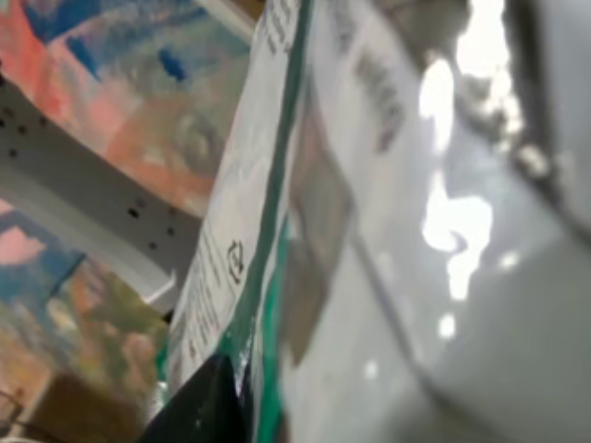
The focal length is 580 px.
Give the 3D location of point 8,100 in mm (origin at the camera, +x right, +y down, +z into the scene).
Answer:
(-191, -81, 393)

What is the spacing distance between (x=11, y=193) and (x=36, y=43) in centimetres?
79.3

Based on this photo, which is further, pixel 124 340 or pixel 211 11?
pixel 124 340

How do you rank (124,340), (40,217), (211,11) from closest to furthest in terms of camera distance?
(40,217)
(211,11)
(124,340)

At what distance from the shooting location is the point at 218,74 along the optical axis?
106.0 centimetres

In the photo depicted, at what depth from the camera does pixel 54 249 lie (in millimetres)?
1412

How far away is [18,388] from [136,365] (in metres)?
0.383

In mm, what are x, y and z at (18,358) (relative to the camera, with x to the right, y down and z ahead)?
(-753, 371, 1654)

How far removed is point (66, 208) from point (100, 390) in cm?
144.1

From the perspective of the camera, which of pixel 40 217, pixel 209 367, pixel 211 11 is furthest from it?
pixel 211 11

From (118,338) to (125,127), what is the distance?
667mm

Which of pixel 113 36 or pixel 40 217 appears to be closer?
pixel 40 217

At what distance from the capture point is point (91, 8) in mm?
1016

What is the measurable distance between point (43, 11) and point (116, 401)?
3.677 feet

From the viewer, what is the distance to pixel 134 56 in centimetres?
105.5

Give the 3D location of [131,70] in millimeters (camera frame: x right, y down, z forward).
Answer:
(-301, -279, 1072)

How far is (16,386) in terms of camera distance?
1725 mm

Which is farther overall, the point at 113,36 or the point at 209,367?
the point at 113,36

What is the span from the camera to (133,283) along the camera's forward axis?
1.390ft

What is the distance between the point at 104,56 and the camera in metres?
1.062

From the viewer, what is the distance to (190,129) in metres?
1.131

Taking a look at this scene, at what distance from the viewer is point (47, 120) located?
0.409 metres

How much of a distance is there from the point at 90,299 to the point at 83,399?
360mm
